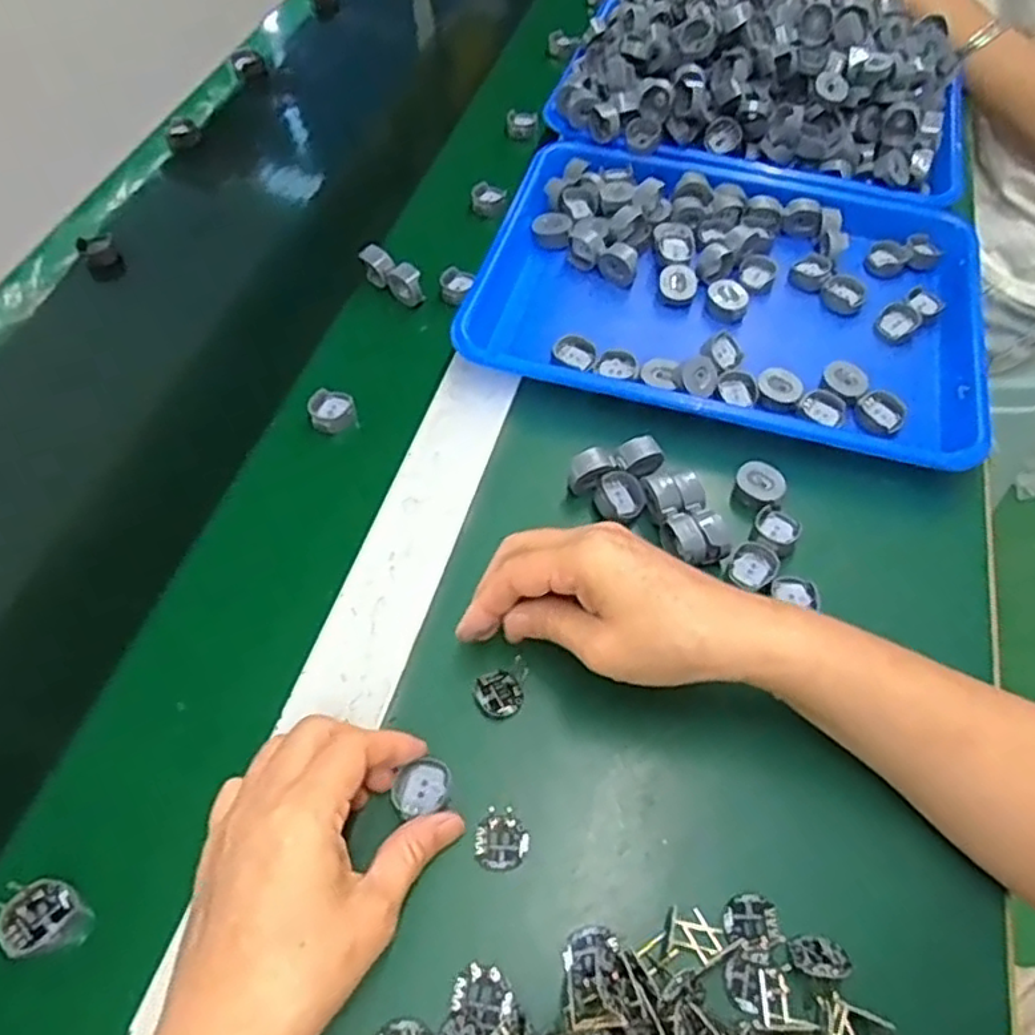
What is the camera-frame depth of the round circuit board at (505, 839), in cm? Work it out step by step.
Edges: (494, 806), (494, 871)
Actual span across the line of sight: about 2.9 cm
Apparent span = 871 - 806 = 65 px
Focal length: about 780 px
Depth = focal length * actual span / apparent span = 780 * 2.9 / 65 = 34.8 cm
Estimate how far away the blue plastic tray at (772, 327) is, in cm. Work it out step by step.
Edges: (459, 303), (991, 422)
Actual span across the line of sight: about 37.3 cm
Apparent span = sqrt((991 - 459)^2 + (422 - 303)^2) = 545 px
Depth = focal length * actual span / apparent span = 780 * 37.3 / 545 = 53.4 cm
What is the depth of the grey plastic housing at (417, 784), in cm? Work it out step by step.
Edges: (420, 758), (420, 816)
Actual span across the line of sight: about 2.7 cm
Apparent span = 816 - 758 = 58 px
Depth = focal length * actual span / apparent span = 780 * 2.7 / 58 = 36.3 cm
